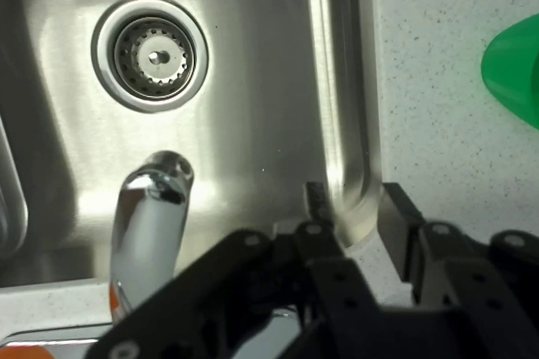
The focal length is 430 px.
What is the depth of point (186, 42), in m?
0.449
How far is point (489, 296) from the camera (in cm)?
9.1
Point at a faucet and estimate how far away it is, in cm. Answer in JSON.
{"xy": [155, 187], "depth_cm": 15.7}
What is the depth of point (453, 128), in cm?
29.8
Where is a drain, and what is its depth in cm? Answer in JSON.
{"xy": [148, 41], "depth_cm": 45.4}
